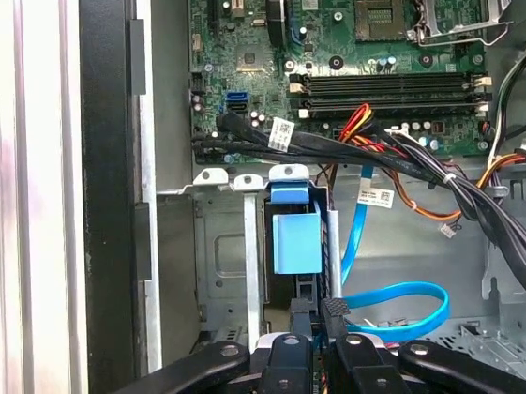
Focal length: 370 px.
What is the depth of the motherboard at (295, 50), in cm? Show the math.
Physical span ≈ 24.2 cm
Edges: (190, 50), (483, 50)
Span in pixels = 483 − 190 = 293 px
Distance from the camera = focal length × physical span ÷ span in pixels = 370 × 24.2 ÷ 293 = 30.6 cm
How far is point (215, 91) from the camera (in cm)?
30.5
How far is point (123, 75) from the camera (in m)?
0.148
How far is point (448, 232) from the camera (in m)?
0.316
